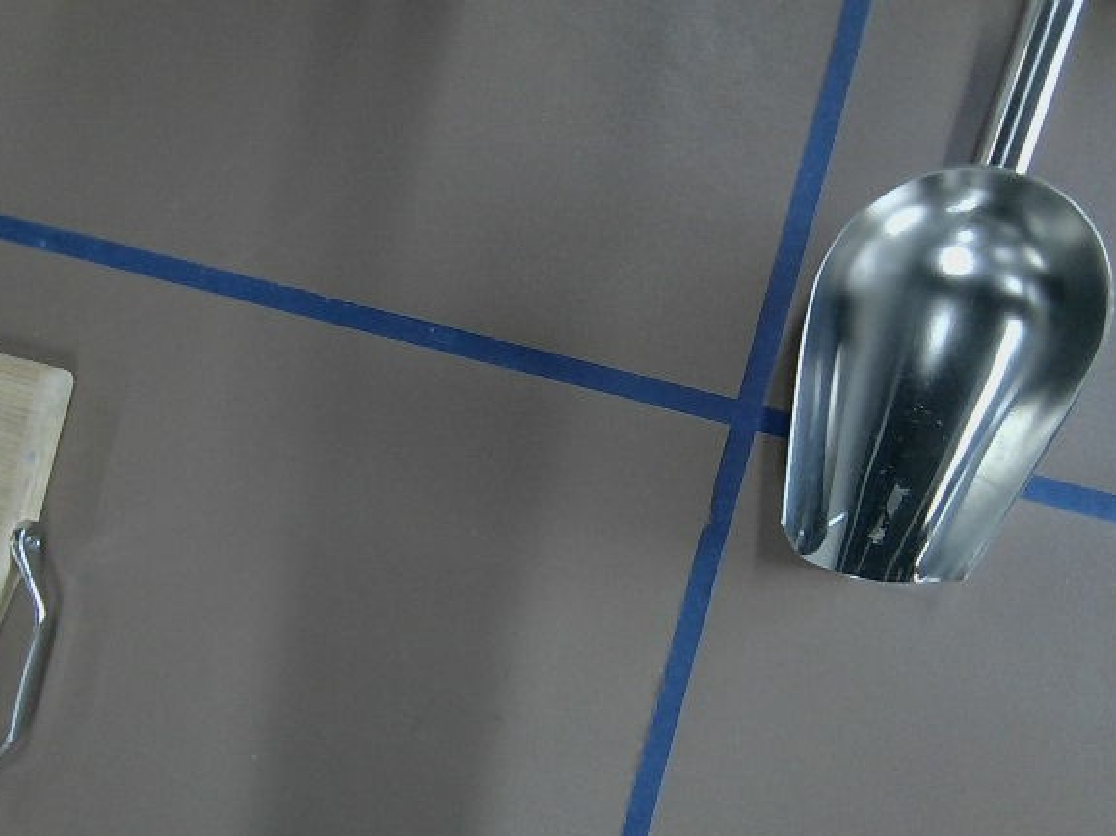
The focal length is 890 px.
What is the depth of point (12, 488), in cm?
34.0
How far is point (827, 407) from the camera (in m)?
0.319
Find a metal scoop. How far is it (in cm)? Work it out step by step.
Position in the image: (960, 303)
Edge pixels: (840, 233), (1096, 350)
Span in pixels = √((1096 − 840)² + (350 − 233)²) = 281 px
Physical span ≈ 9.4 cm
Depth = focal length × physical span / span in pixels = 890 × 9.4 / 281 = 29.8 cm
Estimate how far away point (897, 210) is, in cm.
30.4
